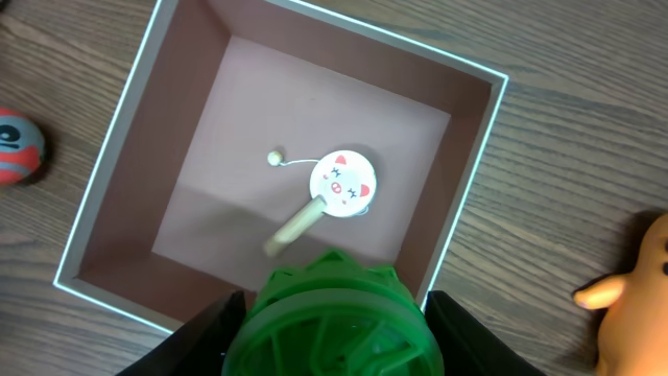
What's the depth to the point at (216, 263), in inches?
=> 10.6 in.
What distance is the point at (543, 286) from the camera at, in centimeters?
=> 26.2 cm from the camera.
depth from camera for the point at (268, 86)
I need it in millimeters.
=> Maybe 269 mm.
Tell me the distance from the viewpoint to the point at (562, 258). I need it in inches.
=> Its depth is about 10.3 in.
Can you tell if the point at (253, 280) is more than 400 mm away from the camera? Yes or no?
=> no
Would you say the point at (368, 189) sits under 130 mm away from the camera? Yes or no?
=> no
